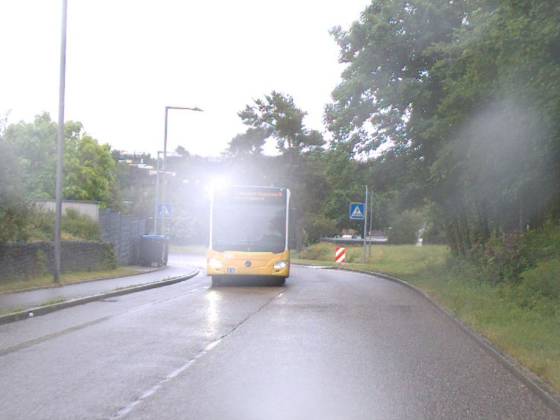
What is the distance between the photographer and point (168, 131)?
54802mm

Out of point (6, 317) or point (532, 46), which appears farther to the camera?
point (6, 317)

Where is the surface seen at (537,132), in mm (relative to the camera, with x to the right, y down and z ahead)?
(5200, -1505, 19635)

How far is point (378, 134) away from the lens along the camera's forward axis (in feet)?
116

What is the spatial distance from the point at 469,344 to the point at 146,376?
5.13 m

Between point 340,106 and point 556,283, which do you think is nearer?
point 556,283

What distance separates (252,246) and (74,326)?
14840mm

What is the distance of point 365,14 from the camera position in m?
35.8

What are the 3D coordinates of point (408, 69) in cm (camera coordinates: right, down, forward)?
(507, -534, 3906)

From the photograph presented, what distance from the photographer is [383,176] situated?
3529cm

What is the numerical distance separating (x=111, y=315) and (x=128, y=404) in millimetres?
9939

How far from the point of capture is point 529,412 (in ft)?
27.6

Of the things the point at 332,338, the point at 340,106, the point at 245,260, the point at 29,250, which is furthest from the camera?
the point at 340,106

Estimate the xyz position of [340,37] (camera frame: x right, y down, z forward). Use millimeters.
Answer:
(2179, -5905, 35614)

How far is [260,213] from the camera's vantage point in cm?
3128

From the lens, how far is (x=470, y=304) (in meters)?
19.3

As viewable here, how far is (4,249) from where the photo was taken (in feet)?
79.6

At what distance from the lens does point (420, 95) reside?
37.6m

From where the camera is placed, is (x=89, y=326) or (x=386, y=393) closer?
(x=386, y=393)

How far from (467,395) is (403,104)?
26879mm

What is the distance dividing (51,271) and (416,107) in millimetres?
13679

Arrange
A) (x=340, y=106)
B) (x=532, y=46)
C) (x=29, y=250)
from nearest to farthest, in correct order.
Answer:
(x=532, y=46), (x=29, y=250), (x=340, y=106)

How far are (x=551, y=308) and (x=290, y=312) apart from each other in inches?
210
